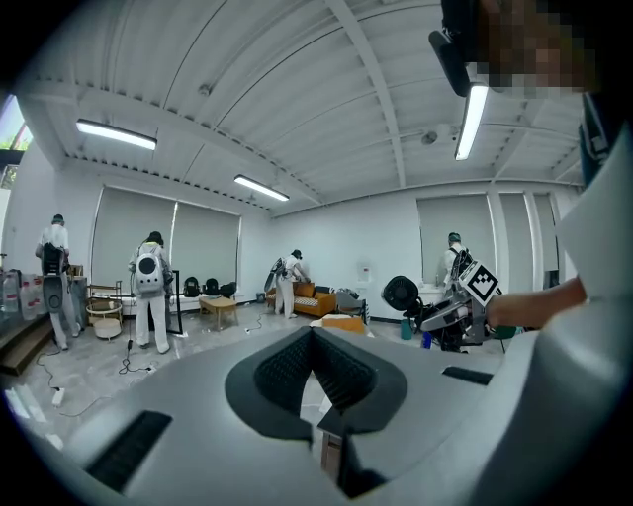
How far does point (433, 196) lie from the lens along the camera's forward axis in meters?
2.47

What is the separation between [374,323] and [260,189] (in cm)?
348.2

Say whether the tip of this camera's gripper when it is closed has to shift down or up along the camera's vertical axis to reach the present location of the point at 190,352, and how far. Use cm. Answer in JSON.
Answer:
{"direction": "down", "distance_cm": 126.8}

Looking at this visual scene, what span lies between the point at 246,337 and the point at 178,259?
95.74 inches

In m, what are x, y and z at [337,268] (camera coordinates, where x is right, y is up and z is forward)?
(0.553, -0.391, 3.471)

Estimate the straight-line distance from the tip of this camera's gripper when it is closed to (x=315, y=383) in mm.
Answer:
1683

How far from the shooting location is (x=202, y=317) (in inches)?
100.71

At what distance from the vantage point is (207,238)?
3294mm

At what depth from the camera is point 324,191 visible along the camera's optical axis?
3.41 metres

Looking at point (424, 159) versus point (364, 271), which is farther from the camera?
point (364, 271)

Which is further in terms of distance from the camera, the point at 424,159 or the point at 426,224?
the point at 426,224

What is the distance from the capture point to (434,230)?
2.49 meters

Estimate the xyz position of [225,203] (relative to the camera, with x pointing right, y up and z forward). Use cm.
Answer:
(-239.4, 131.1, 354.7)

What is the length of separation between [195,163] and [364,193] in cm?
342.1

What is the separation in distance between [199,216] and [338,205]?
3.51 meters

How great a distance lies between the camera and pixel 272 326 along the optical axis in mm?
2608

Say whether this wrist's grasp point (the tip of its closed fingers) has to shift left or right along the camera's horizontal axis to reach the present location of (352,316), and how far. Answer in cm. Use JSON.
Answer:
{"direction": "right", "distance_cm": 61.9}

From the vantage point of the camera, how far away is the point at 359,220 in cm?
327.8

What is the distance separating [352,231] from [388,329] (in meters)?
2.20

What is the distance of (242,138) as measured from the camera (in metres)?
1.67

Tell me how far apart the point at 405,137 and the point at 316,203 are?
2493 millimetres

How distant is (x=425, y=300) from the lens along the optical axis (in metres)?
2.02

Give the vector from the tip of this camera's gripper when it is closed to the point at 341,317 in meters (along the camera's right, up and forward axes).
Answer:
(0.385, -0.896, 1.904)

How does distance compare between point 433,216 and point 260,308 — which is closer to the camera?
point 433,216

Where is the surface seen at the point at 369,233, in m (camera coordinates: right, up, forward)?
(1.207, 0.397, 3.136)

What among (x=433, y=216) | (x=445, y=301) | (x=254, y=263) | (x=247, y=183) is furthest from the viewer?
(x=254, y=263)

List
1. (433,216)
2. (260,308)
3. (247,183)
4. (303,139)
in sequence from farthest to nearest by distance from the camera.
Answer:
(260,308), (433,216), (247,183), (303,139)
